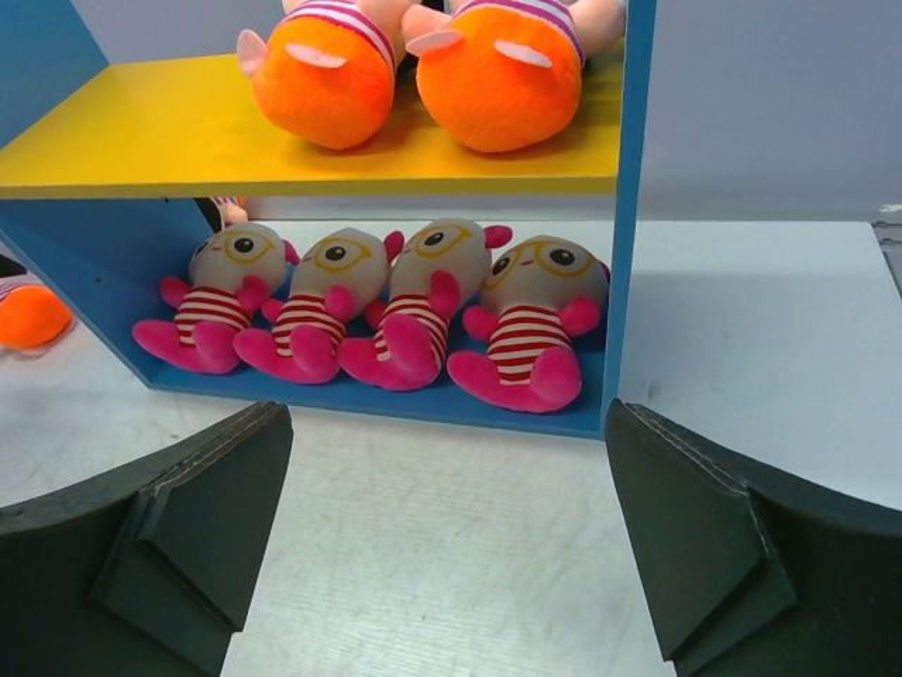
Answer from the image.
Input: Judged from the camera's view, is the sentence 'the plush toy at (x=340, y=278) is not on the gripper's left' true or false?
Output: false
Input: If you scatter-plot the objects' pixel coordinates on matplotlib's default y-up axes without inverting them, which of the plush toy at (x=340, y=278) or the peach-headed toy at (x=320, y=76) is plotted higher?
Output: the plush toy
